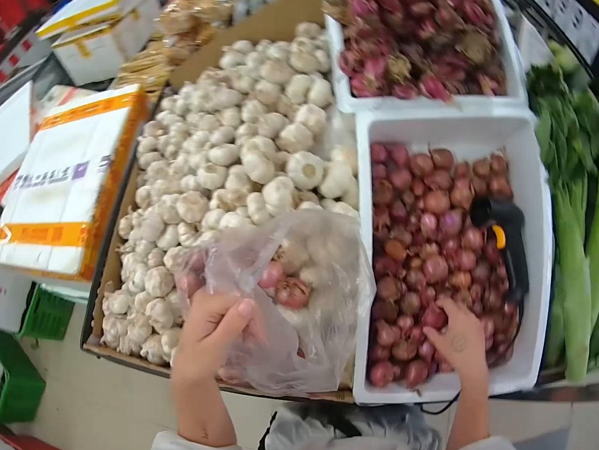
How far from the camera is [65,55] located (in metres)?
1.050

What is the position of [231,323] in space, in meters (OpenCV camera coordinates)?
(-0.053, 0.078, 0.238)

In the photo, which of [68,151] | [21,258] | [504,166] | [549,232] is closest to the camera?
[549,232]

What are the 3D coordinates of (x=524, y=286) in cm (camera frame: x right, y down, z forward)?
(34.8, 9.4, 38.7)

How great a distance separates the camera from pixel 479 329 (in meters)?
0.361

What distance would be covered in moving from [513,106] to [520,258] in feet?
0.746

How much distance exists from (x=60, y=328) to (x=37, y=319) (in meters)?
0.206

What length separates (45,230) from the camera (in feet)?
1.905

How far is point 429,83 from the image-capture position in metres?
0.365

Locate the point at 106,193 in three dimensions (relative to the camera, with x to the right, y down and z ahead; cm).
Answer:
(-45.1, -7.2, 63.8)

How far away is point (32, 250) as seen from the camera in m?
0.560

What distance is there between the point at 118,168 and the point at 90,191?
99mm

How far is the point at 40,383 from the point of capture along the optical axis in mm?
1224

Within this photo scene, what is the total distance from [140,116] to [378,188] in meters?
0.658

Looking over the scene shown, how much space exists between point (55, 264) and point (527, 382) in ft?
2.998

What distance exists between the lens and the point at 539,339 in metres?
0.334

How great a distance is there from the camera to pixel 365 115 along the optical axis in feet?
1.333

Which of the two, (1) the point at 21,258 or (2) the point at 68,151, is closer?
(1) the point at 21,258

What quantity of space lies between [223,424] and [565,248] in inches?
22.60

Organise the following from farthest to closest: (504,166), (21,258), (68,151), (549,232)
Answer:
(68,151), (21,258), (504,166), (549,232)

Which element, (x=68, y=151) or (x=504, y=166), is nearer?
(x=504, y=166)

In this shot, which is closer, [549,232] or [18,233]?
[549,232]

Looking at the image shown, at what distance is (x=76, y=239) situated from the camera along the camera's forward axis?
55.7 centimetres
